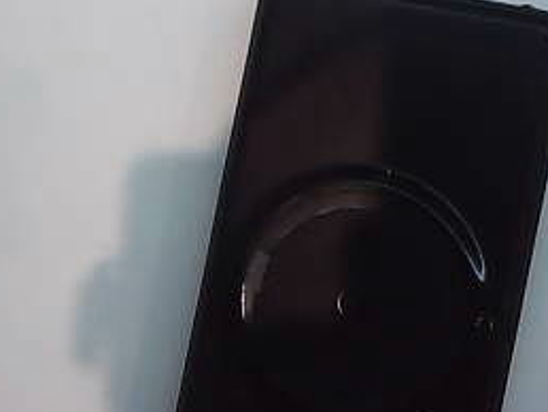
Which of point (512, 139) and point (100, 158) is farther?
point (100, 158)

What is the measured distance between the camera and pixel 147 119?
237mm

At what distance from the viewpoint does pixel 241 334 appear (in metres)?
0.217

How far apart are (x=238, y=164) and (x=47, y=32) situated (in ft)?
0.208

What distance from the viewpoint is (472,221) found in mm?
207

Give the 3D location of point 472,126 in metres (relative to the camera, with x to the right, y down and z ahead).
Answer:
(0.043, -0.017, 0.206)

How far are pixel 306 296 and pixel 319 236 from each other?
0.013m

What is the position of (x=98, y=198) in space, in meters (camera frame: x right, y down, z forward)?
(-0.043, -0.002, 0.240)

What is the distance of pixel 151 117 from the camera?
237 millimetres

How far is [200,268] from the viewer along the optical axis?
237 millimetres

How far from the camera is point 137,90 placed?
23.7 centimetres

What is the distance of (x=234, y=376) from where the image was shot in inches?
8.68

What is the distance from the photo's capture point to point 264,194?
0.215 meters

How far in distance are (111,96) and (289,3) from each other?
0.054 m

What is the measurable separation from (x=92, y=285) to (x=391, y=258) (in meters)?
0.078

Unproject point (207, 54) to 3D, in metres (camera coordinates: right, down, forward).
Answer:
(-0.016, -0.037, 0.233)

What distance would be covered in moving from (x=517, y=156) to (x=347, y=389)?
0.062m

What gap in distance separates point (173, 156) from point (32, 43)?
4.6cm

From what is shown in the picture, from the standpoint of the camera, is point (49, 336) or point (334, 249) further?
point (49, 336)

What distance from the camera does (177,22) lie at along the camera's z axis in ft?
0.767

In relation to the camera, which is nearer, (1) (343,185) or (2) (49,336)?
(1) (343,185)
